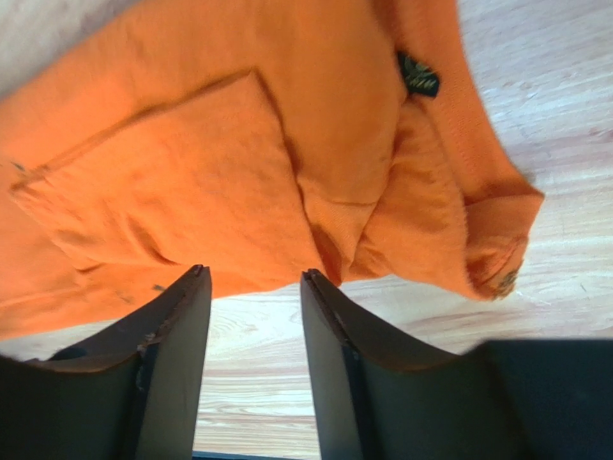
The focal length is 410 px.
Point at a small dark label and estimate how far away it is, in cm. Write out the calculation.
Pixel: (420, 77)
Edges: (400, 69), (437, 91)
Size in the image = sqrt((437 - 400)^2 + (91 - 69)^2) = 43 px
True size ≈ 1.7 cm
Depth = focal length * true size / size in the image = 410 * 1.7 / 43 = 16.2 cm
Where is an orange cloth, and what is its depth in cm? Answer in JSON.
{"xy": [221, 142], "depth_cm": 18.6}
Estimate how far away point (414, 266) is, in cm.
17.8
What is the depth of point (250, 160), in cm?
18.5
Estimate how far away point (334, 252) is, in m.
0.197
